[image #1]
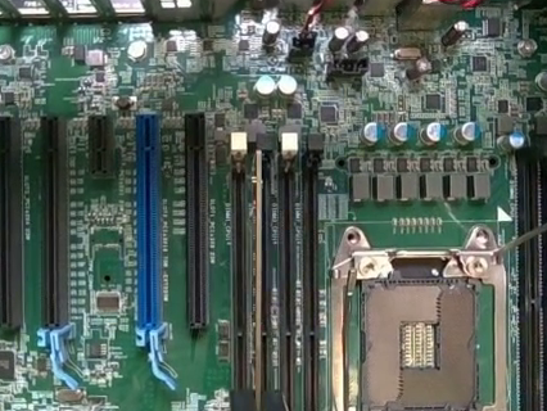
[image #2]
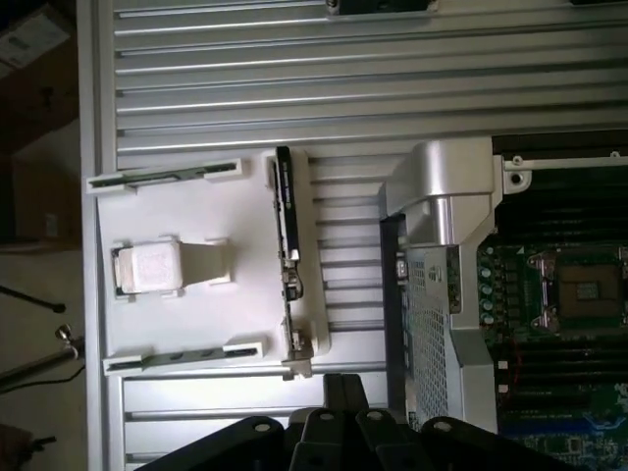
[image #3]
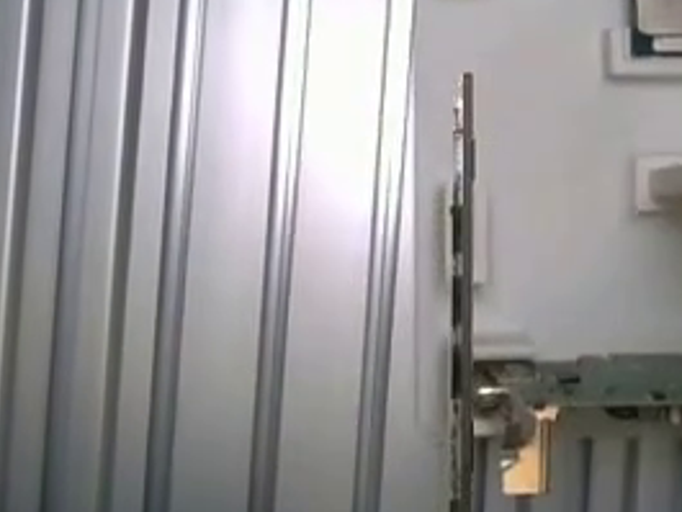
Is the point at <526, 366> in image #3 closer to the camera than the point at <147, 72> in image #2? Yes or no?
yes
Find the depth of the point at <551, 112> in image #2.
36.7 cm
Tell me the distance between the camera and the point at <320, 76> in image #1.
22.7 cm
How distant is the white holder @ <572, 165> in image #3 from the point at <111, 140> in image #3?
17.4 cm
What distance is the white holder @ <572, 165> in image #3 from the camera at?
37.0 cm
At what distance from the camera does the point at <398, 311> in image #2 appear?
34.8 cm
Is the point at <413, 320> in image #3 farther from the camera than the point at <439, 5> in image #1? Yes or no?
yes
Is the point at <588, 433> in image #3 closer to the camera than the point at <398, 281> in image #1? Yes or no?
no
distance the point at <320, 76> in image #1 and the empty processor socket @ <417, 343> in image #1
12.5 cm
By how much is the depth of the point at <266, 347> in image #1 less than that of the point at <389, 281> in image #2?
13.2 cm
